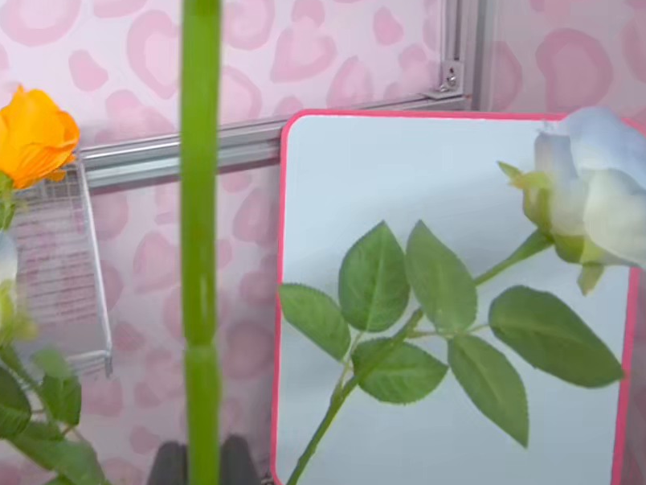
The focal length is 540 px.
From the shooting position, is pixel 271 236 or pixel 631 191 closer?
pixel 631 191

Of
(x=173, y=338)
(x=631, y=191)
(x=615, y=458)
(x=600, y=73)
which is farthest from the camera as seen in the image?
(x=173, y=338)

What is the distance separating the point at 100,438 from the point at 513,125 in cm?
50.9

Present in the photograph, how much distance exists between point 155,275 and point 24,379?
273 millimetres

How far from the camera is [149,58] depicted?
46.9cm

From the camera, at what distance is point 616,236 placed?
272 mm

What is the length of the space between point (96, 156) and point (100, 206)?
0.228 feet

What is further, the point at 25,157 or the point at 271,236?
the point at 271,236

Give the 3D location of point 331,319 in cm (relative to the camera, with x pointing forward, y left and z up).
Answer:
(33.6, 0.0, -4.0)

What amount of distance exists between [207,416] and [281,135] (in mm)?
432

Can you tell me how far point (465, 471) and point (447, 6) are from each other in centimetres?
40.9

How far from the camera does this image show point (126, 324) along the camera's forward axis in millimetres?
556

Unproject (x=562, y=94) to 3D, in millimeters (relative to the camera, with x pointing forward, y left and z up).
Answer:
(532, -202, 126)

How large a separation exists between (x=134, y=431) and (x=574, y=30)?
1.868ft

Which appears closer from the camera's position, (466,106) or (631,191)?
(631,191)

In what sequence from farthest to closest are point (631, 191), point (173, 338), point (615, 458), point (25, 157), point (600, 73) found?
1. point (173, 338)
2. point (615, 458)
3. point (600, 73)
4. point (25, 157)
5. point (631, 191)

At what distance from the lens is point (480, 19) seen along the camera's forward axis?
562 millimetres

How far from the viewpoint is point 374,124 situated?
1.611 ft

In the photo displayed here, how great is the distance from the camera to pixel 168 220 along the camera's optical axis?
534 millimetres

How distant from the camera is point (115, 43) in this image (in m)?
0.451

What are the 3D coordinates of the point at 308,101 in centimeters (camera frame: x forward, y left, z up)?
(55.3, 1.8, 13.5)

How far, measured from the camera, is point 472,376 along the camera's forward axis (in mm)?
313

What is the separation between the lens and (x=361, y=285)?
338mm
